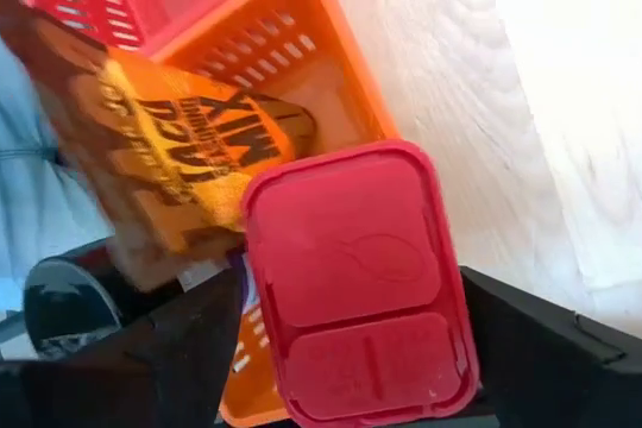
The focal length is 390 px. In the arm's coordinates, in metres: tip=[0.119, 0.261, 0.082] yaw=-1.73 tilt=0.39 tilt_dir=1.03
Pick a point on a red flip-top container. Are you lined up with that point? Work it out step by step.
Red flip-top container: pixel (351, 249)
Going straight down, the gripper lands at: (344, 281)
Offset right in the image ≈ 0.009 m
Offset up in the image ≈ 0.018 m
Image right, in the arm's axes = (cos(yaw), sin(yaw)) = (cos(-1.73), sin(-1.73)) = (-0.159, -0.987)
Image up, in the arm's axes = (-sin(yaw), cos(yaw)) = (0.987, -0.159)
Move = offset right × image right + offset up × image up = 0.009 × (-0.159, -0.987) + 0.018 × (0.987, -0.159) = (0.016, -0.012) m
New position = tip + move = (0.119, 0.261) + (0.016, -0.012) = (0.135, 0.249) m
Distance to move = √(0.016² + (-0.012)²) = 0.02000 m
Lined up (within 0.02 m)? 0.02000 ≥ 0.02, so no
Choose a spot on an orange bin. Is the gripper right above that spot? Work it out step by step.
Orange bin: pixel (275, 46)
Going straight down, the gripper lands at: (344, 281)
Offset right in the image ≈ -0.050 m
Offset up in the image ≈ 0.077 m
Image right, in the arm's axes = (cos(yaw), sin(yaw)) = (cos(-1.73), sin(-1.73)) = (-0.159, -0.987)
Image up, in the arm's axes = (-sin(yaw), cos(yaw)) = (0.987, -0.159)
Move = offset right × image right + offset up × image up = -0.050 × (-0.159, -0.987) + 0.077 × (0.987, -0.159) = (0.084, 0.037) m
New position = tip + move = (0.119, 0.261) + (0.084, 0.037) = (0.203, 0.298) m
Distance to move = √(0.084² + 0.037²) = 0.092 m
Lined up (within 0.02 m)? 0.092 ≥ 0.02, so no
